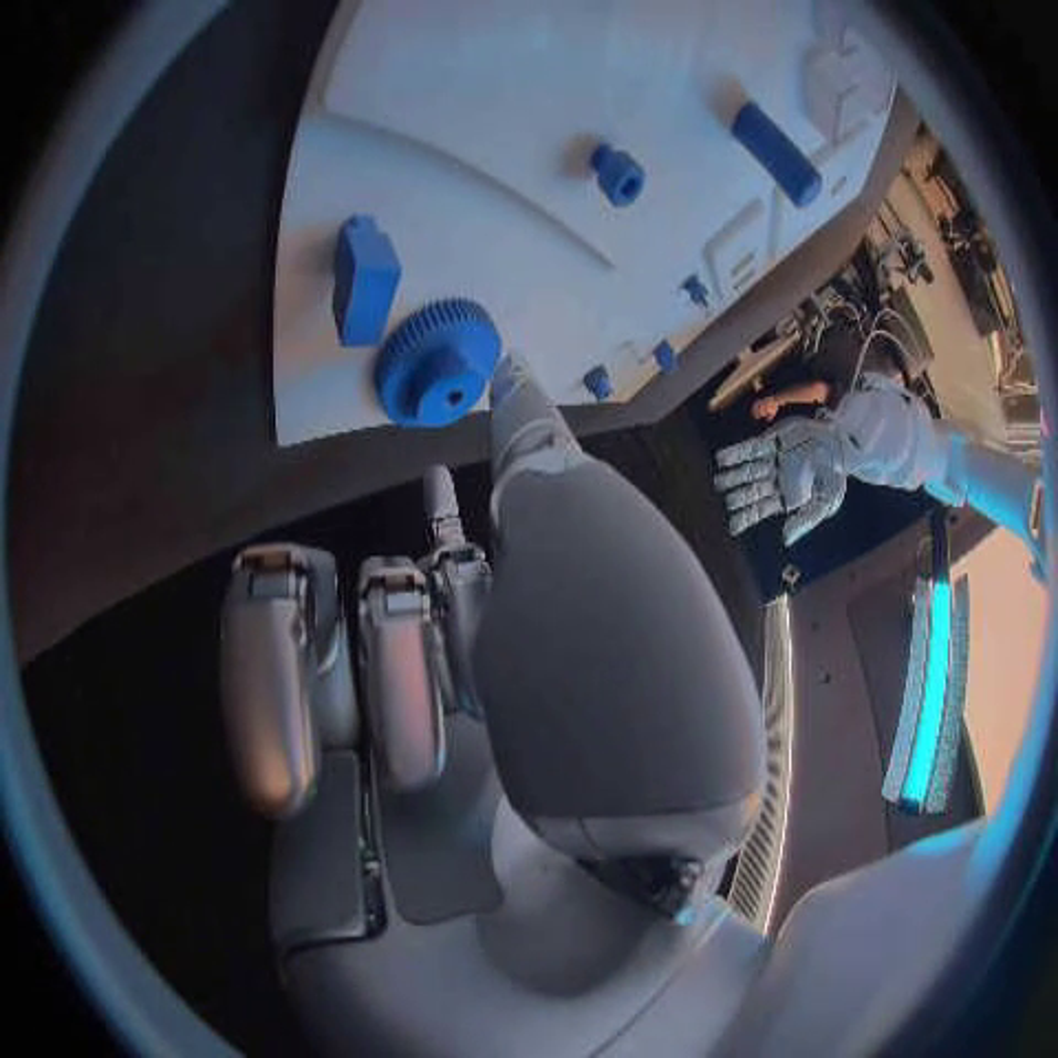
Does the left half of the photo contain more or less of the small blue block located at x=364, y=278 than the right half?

More.

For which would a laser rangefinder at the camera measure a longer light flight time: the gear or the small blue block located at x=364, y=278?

The gear.

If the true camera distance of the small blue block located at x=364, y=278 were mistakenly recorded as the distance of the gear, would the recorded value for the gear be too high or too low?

Too low.

